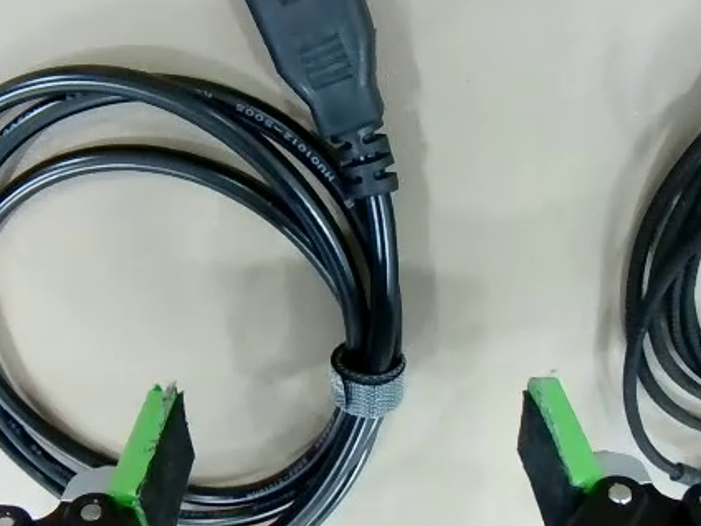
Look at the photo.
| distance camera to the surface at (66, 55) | 130 millimetres. |
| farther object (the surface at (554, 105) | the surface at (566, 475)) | The surface at (554, 105). |
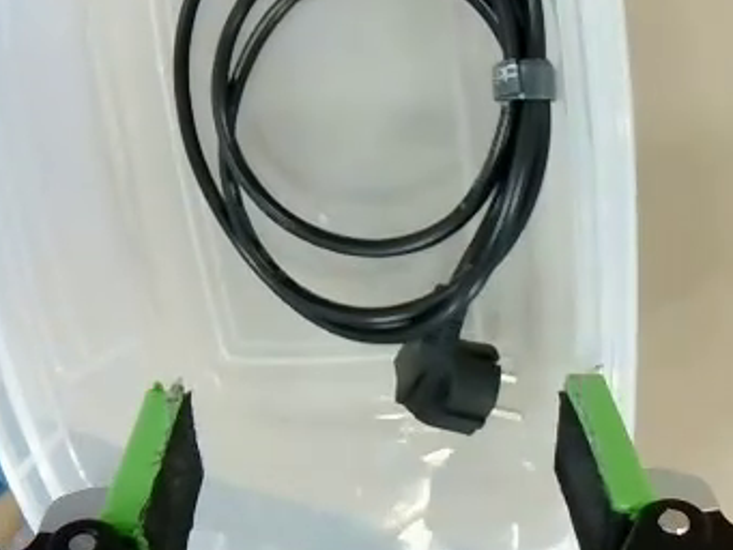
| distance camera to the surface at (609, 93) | 186 millimetres. |
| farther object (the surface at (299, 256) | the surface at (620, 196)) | The surface at (299, 256). |
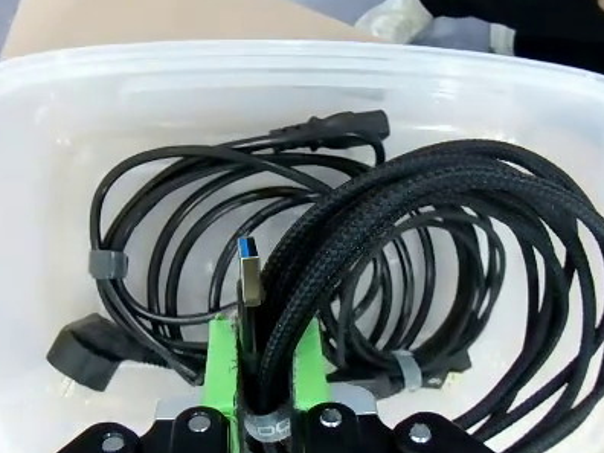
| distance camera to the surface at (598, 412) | 273 millimetres. |
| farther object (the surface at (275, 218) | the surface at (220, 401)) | The surface at (275, 218). |
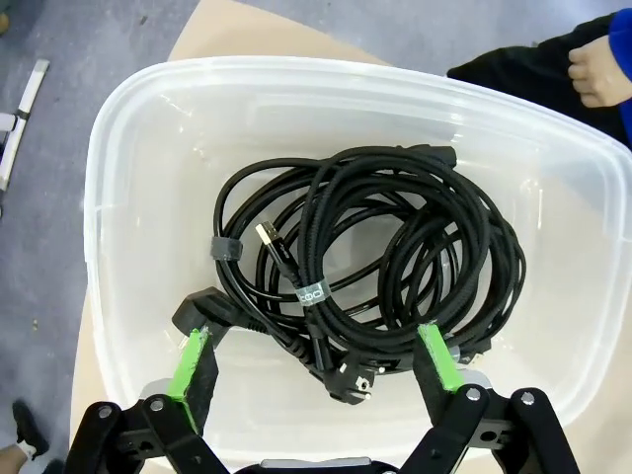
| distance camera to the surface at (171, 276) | 245 millimetres. |
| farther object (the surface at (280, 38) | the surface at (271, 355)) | The surface at (271, 355). |
